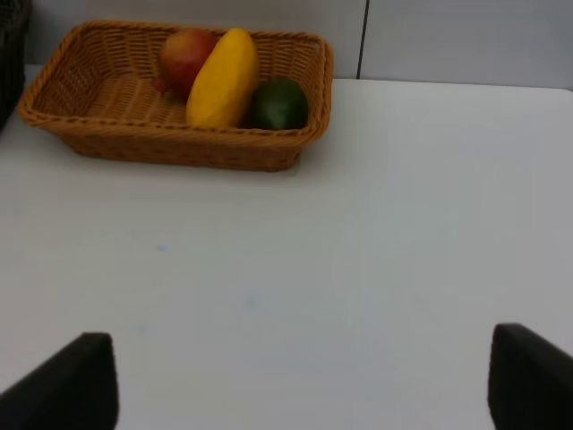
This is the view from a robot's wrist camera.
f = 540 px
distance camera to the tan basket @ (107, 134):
50.1 cm
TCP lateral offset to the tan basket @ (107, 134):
left by 15.6 cm
